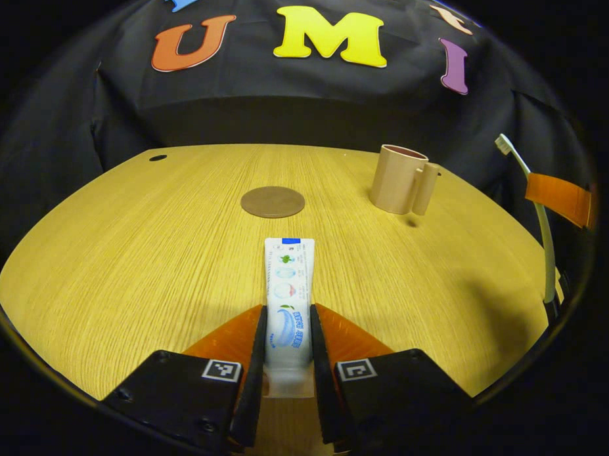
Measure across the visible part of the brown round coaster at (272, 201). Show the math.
Real size ≈ 9.1 cm
Edge pixels: (240, 202), (305, 202)
Size in pixels = 305 - 240 = 65 px
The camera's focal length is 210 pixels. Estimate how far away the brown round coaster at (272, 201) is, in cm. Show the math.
Distance = focal length × real size / size in pixels = 210 × 9.1 / 65 = 29.4 cm
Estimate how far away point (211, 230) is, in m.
0.234
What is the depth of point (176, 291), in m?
0.160
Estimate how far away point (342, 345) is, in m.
0.091
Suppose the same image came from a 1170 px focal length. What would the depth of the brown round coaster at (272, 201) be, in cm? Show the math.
Distance = focal length × real size / size in pixels = 1170 × 9.1 / 65 = 163.8 cm
